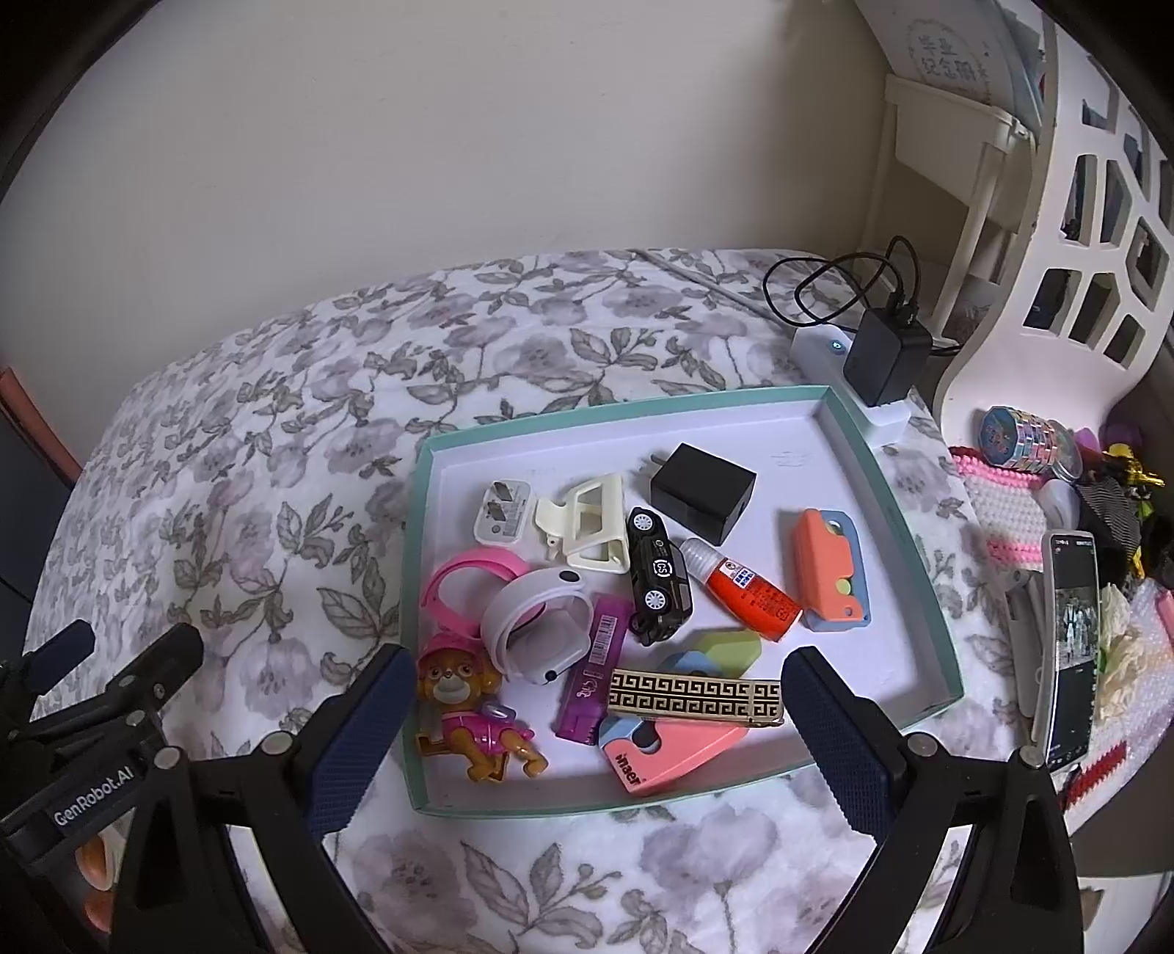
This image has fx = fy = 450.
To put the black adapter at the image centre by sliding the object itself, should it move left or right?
Left
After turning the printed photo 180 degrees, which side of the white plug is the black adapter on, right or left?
Left
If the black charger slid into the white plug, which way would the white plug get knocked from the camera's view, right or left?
Left
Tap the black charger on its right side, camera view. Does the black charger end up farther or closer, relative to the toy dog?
Closer
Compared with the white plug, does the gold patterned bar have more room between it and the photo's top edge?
Yes
